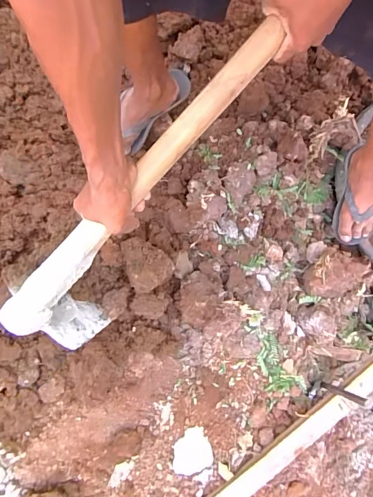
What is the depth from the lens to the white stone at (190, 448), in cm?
79.8
